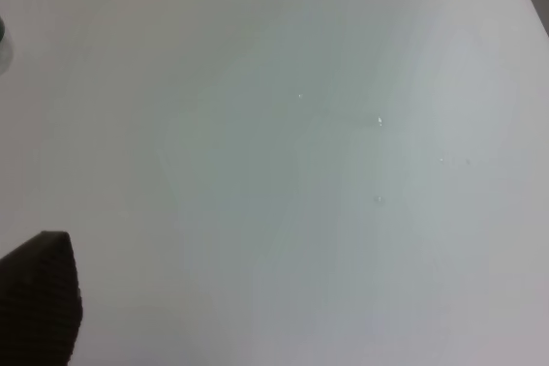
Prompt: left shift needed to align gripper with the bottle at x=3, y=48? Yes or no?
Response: yes

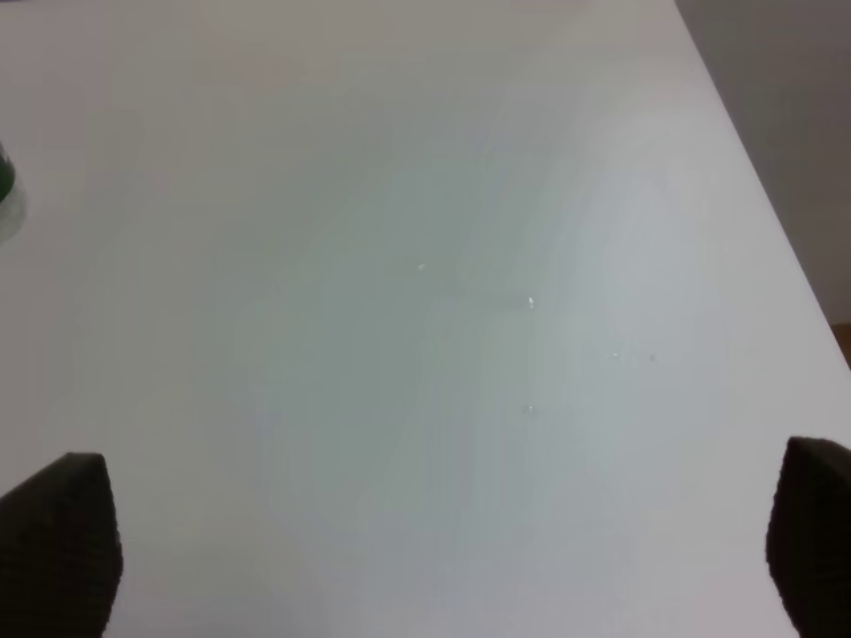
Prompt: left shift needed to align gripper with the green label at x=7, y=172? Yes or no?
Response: yes

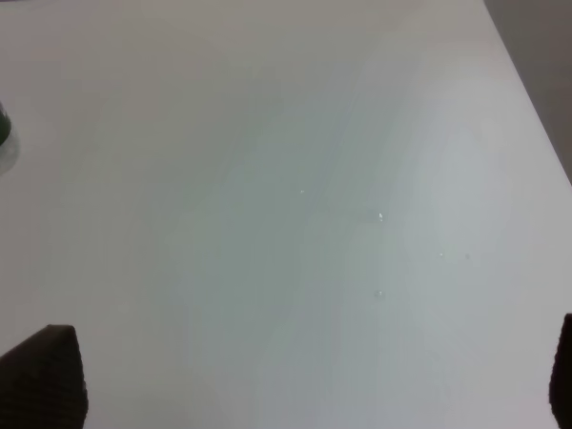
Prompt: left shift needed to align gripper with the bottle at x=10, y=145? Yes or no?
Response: yes

